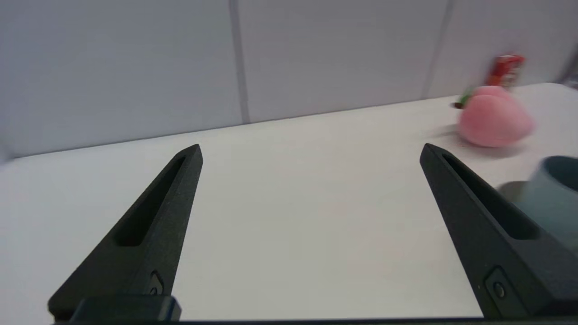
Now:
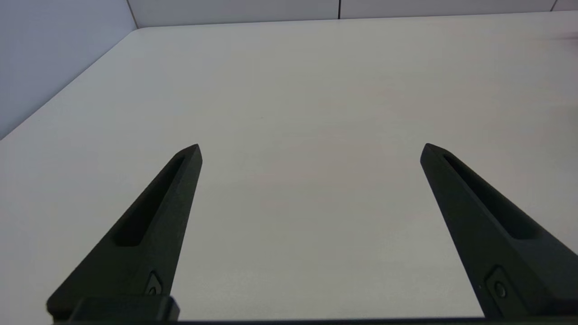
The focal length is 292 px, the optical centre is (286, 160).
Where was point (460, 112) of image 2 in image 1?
[373, 249]
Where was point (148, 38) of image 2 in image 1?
[36, 176]
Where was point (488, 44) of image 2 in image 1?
[382, 150]
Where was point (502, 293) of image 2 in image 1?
on the gripper
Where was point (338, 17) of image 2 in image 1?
[246, 122]
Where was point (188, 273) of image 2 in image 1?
out of view
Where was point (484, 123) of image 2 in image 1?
[393, 261]
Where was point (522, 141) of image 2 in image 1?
[425, 279]
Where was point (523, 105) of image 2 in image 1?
[419, 230]
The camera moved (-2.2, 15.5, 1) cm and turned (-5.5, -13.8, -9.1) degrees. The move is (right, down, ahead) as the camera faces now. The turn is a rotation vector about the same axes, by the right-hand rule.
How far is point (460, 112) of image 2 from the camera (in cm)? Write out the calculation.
Match in image 1: (373, 249)
Lens distortion: small
With the camera's turn undone = (373, 249) rotated by (5.5, 13.8, 9.1) degrees = (438, 246)
Disparity in y = 246 − 112 = 134 px
Pixels from centre = 246 − 160 = 86 px
Depth = (focal length × move down − pixels from centre × move ahead) ÷ disparity = (292 × 15.5 − 86 × 1) ÷ 134 = (4526 − 86) ÷ 134 = 4440 ÷ 134 = 33.1 cm
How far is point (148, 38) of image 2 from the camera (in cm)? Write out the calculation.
Match in image 1: (36, 176)
Lens distortion: small
With the camera's turn undone = (36, 176) rotated by (5.5, 13.8, 9.1) degrees = (140, 119)
Disparity in y = 119 − 38 = 81 px
Pixels from centre = 119 − 160 = -41 px
Depth = (focal length × move down − pixels from centre × move ahead) ÷ disparity = (292 × 15.5 − (-41) × 1) ÷ 81 = (4526 − (-41)) ÷ 81 = 4567 ÷ 81 = 56.4 cm
